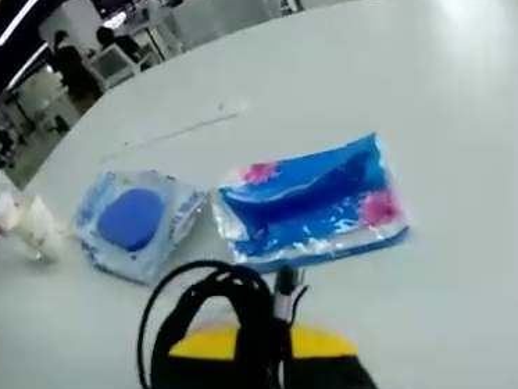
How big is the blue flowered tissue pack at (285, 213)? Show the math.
Physical size ≈ 13.6 cm
Edge pixels: (219, 230), (393, 186)
Apparent size = √((393 − 219)² + (230 − 186)²) = 179 px
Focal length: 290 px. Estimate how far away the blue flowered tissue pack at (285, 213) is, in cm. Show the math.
Depth = focal length × physical size / apparent size = 290 × 13.6 / 179 = 22.0 cm
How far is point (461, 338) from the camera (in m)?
0.123
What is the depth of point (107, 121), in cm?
68.5
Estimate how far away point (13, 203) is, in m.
0.313
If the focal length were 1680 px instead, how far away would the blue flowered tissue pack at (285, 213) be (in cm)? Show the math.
Depth = focal length × physical size / apparent size = 1680 × 13.6 / 179 = 127.6 cm
